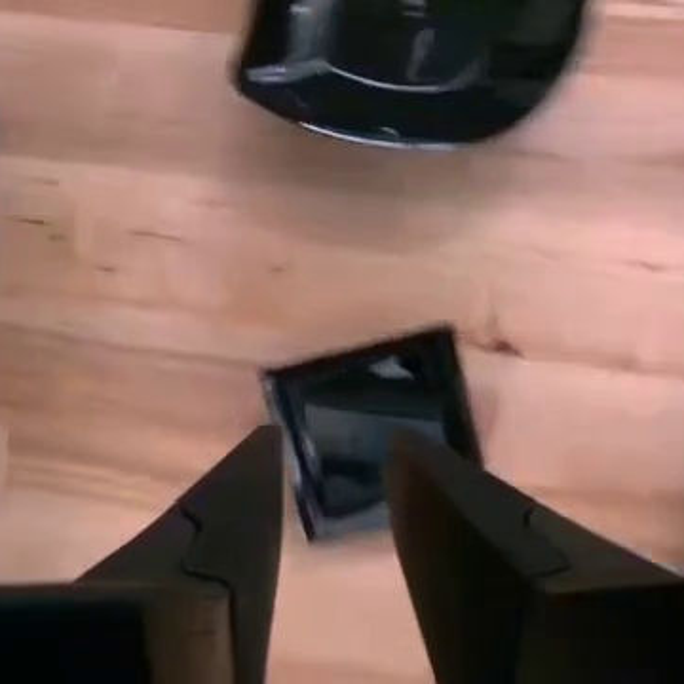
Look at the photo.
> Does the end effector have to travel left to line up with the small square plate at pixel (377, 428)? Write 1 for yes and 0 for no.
0
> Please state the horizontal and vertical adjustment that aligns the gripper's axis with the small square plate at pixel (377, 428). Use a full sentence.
The sideways and vertical offset from the gripper's axis to the small square plate at pixel (377, 428) is 2.0 cm right and 4.3 cm down.
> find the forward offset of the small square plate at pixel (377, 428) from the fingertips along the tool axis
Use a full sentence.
In the pointing direction, the distance still to close between the jaws and the small square plate at pixel (377, 428) is 8.7 cm.
